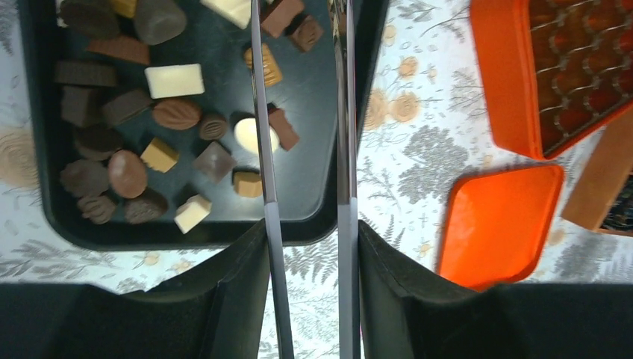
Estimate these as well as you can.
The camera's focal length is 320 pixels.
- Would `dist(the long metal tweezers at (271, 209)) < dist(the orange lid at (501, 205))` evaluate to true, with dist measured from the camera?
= yes
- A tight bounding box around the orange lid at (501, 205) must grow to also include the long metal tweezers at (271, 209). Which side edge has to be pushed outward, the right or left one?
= left
